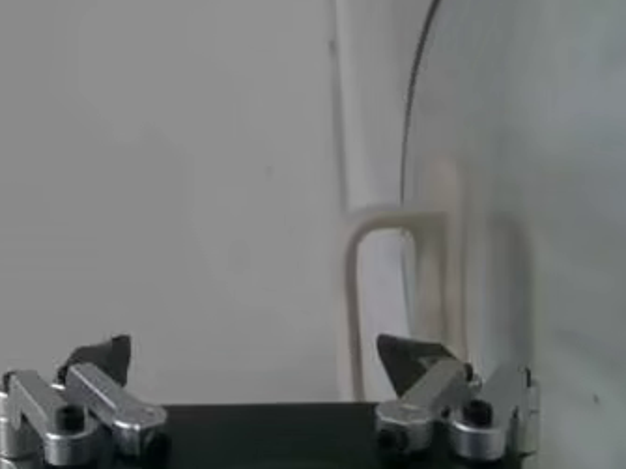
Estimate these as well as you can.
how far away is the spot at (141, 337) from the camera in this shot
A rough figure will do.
That's 24 in.
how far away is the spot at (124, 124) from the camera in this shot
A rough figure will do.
That's 22 in.
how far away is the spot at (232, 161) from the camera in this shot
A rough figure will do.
That's 23 in.
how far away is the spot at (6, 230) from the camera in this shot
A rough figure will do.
That's 22 in.
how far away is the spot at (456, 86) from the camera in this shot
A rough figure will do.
That's 11 in.
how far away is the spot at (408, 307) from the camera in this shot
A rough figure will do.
That's 16 in.
